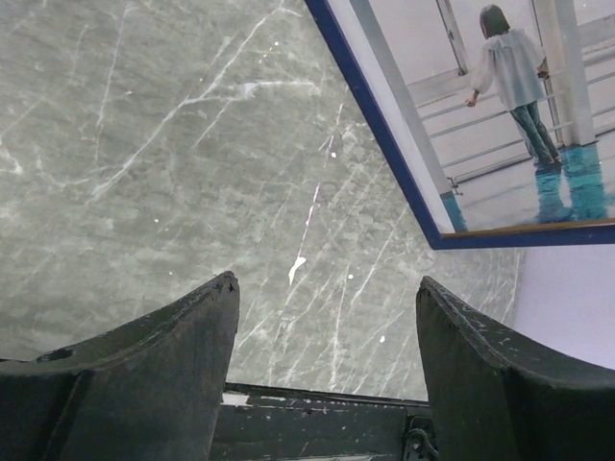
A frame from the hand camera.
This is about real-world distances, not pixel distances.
Next, the distance between pixel <248, 300> and pixel <184, 179>.

approx 12.4 centimetres

Find the distance between pixel <256, 181> and the camera.

Maybe 39.6 centimetres.

Which is nearer in depth, pixel <184, 179> or pixel <303, 37>?

Pretty sure it's pixel <184, 179>.

What distance separates pixel <314, 223> from the camera?

44.3 centimetres.

